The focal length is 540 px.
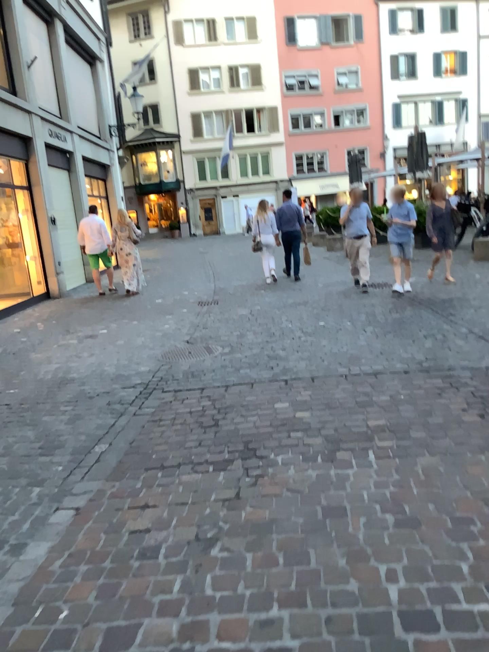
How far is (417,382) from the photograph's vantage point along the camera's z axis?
3.88 metres

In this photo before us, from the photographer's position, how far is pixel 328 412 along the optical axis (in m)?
3.48

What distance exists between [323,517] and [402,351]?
262cm

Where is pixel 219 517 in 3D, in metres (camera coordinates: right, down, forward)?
(-0.11, 0.88, 2.41)

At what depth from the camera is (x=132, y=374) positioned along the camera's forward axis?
16.1 feet

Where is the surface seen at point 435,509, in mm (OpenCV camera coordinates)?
(811, 804, 2281)

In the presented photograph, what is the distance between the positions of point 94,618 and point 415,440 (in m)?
1.83

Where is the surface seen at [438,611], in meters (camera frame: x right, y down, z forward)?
(0.62, 0.93, 1.71)

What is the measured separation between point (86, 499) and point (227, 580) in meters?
1.07

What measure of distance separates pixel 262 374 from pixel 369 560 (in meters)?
2.54

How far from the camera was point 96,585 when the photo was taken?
2057 millimetres

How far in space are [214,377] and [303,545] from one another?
2.53 metres

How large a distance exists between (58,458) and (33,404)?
115cm

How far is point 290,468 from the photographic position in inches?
109

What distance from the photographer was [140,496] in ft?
8.86

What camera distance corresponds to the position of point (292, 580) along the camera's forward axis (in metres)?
1.93

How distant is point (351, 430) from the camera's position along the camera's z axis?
10.4 ft

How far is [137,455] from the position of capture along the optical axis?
3197 mm
